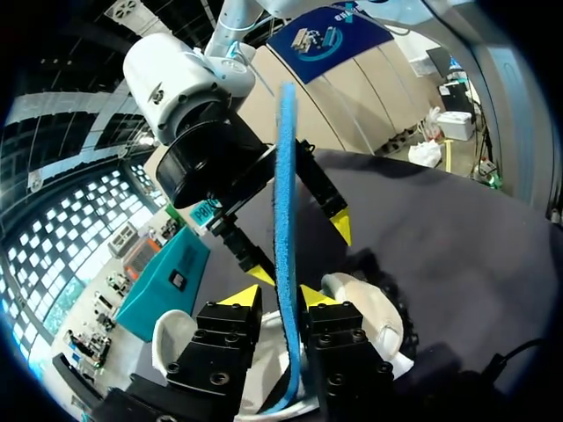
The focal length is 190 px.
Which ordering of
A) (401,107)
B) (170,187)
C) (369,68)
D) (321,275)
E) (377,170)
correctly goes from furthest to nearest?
(401,107) > (369,68) > (377,170) > (321,275) > (170,187)

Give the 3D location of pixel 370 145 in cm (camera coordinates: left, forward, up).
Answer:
(-113.3, 201.0, 87.6)

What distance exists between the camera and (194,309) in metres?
0.410

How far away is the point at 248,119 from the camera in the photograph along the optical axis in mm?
1857

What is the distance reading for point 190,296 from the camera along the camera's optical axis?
44.2 centimetres

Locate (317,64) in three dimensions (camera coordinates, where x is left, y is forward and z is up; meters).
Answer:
(-0.343, 1.277, 1.399)

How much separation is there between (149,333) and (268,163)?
617 millimetres

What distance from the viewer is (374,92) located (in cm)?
167.4

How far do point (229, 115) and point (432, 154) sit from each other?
1793 millimetres

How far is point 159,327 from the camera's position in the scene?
90 mm

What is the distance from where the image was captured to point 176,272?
1.500 feet

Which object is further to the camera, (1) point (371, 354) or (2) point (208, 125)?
(2) point (208, 125)

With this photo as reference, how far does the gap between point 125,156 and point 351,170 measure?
876.1 centimetres

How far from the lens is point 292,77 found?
5.166 feet

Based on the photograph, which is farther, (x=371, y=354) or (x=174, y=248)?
(x=174, y=248)

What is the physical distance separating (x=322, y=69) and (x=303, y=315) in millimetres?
1894

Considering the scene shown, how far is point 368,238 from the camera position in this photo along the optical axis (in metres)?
0.263

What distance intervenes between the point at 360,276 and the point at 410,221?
4.46 inches

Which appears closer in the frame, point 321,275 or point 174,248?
point 321,275

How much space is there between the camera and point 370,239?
25.7 centimetres

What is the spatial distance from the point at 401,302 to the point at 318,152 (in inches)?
29.88

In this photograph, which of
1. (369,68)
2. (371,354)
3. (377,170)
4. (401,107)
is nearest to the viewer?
(371,354)

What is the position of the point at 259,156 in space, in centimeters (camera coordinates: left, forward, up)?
(1.8, 15.3, 5.0)
